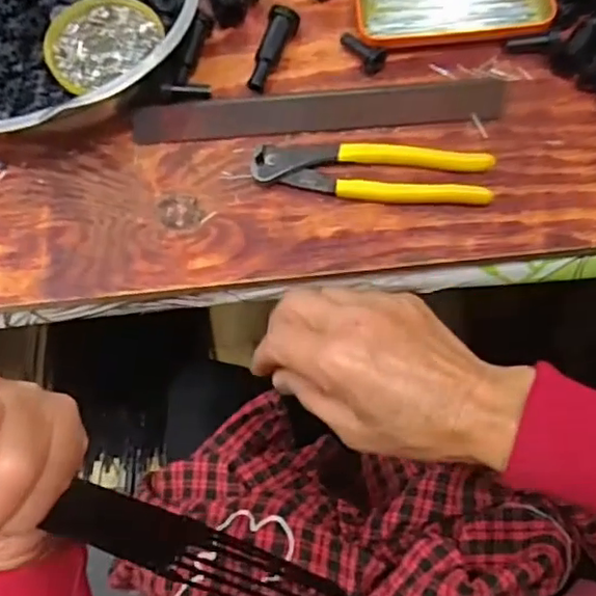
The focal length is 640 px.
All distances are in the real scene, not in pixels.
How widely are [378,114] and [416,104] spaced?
0.095 ft

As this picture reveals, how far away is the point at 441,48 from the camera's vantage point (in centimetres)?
48.3

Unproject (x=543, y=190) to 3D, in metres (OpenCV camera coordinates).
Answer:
(0.172, -0.075, 0.448)

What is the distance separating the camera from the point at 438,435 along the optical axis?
1.026ft

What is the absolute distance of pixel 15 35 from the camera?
48.6 centimetres

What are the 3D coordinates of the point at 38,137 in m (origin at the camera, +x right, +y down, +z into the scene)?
(-0.198, -0.122, 0.489)

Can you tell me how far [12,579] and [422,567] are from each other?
10.90 inches

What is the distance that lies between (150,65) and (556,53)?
293 millimetres

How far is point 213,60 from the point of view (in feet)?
1.636

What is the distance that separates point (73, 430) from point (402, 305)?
177 mm

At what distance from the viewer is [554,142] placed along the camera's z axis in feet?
1.490

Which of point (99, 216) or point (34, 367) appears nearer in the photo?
point (99, 216)

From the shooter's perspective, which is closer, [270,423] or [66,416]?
[66,416]

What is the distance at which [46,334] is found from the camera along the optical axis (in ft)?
3.928

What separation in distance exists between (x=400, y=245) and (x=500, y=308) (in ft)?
3.073

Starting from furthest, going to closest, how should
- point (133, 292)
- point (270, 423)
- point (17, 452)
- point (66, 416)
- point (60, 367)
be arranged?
point (60, 367) → point (270, 423) → point (133, 292) → point (66, 416) → point (17, 452)

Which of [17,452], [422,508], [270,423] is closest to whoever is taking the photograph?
[17,452]

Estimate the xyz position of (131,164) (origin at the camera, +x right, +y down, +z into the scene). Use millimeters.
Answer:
(-123, -99, 474)

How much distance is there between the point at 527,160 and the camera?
17.82 inches

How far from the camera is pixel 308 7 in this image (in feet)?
1.701

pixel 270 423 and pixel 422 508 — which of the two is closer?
pixel 422 508

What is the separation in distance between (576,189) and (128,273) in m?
0.317

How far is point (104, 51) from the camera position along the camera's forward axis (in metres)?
0.473
